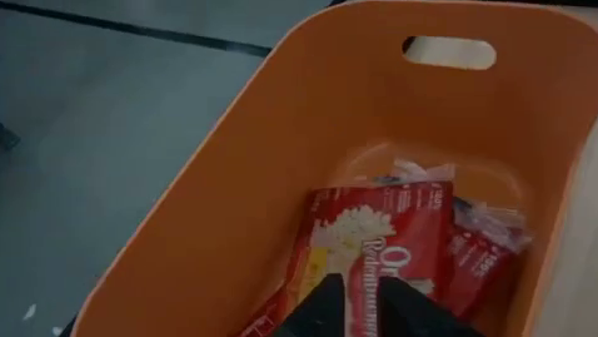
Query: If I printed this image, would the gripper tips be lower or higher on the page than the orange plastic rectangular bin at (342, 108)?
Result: lower
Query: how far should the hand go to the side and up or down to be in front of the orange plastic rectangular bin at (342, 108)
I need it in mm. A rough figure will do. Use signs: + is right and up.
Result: (-1, 34)
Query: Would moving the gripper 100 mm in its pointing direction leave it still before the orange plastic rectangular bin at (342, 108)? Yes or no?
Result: yes
